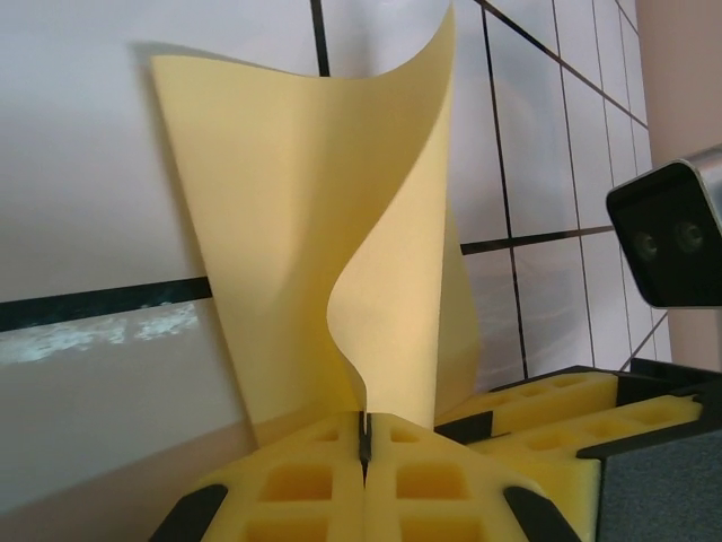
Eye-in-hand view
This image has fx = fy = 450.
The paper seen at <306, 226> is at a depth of 9.8 centimetres.
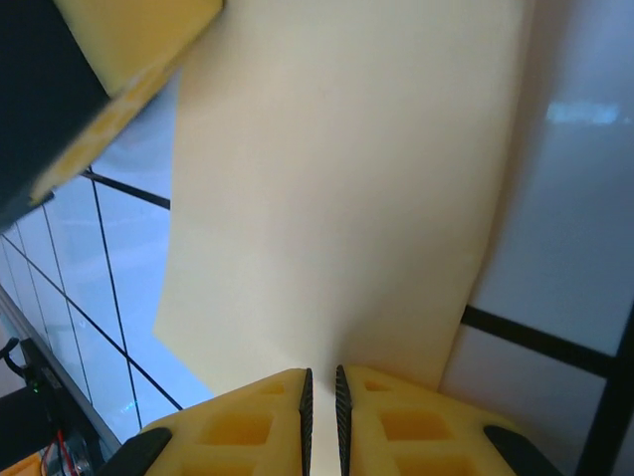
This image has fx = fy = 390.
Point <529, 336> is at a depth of 6.4 centimetres.
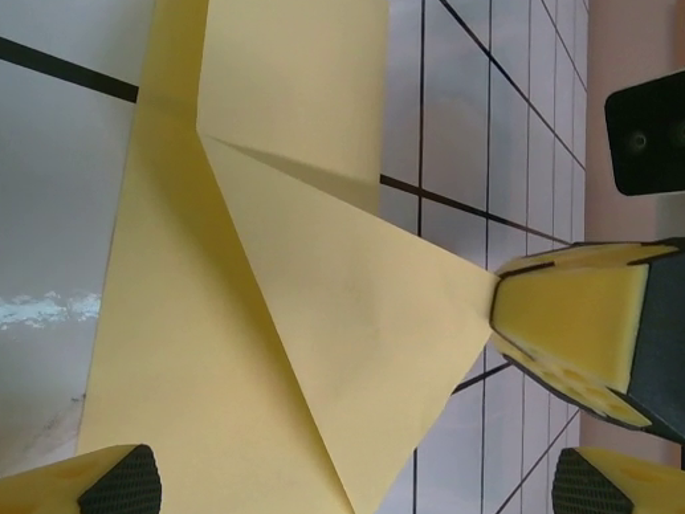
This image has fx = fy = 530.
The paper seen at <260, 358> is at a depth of 15.1 centimetres.
